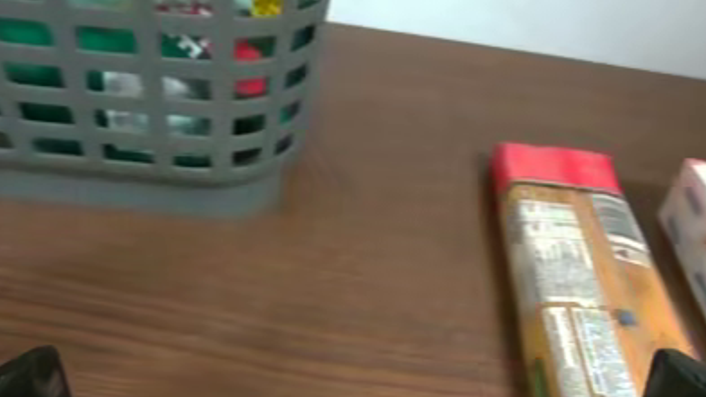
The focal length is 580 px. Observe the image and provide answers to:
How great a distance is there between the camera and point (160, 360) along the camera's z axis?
278 millimetres

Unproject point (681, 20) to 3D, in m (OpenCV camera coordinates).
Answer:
(0.332, -0.179, 0.571)

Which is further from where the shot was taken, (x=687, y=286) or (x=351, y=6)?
(x=351, y=6)

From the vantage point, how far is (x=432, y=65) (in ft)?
1.797

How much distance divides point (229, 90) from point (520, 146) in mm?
213

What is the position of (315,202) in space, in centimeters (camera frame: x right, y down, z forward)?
(-2.4, 0.2, 37.7)

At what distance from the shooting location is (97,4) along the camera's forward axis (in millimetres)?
249

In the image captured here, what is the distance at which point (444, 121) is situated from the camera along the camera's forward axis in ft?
1.546

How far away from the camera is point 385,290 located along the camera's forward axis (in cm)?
32.7

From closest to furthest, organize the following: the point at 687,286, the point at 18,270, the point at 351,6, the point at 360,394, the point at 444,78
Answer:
1. the point at 360,394
2. the point at 18,270
3. the point at 687,286
4. the point at 444,78
5. the point at 351,6

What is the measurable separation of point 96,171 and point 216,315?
107mm

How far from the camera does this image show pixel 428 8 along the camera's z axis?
58.4 cm

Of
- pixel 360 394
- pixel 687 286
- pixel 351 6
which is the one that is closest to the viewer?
pixel 360 394

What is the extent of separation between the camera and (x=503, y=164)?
38.6cm

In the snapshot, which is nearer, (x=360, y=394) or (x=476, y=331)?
(x=360, y=394)

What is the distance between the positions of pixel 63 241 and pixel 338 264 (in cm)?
15.4

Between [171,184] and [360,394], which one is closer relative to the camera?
[360,394]

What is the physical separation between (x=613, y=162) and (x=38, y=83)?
1.314ft

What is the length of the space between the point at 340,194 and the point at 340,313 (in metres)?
0.097

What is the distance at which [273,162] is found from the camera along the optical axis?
329 mm

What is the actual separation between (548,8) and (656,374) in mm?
549

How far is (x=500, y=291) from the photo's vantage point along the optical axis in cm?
33.6

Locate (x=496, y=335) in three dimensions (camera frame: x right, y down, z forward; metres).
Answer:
(0.076, 0.072, 0.312)
